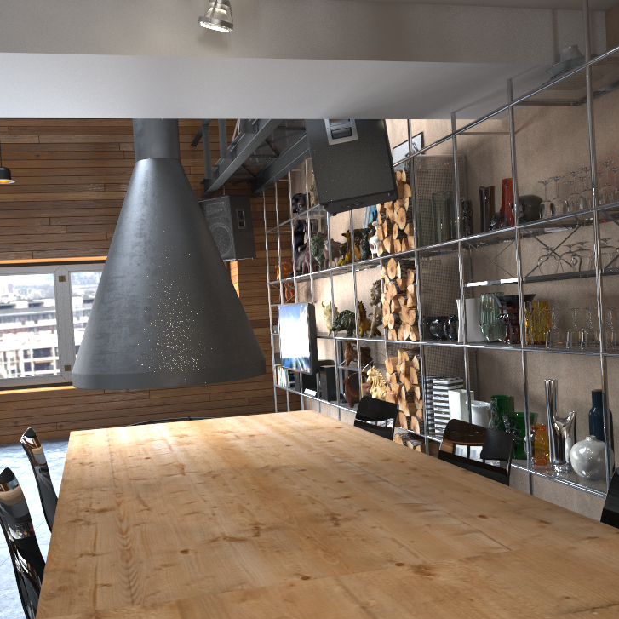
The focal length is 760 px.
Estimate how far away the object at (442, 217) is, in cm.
449.7
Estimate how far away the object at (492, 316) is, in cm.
400.0
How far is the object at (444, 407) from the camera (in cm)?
455.6
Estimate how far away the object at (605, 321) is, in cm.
334.3
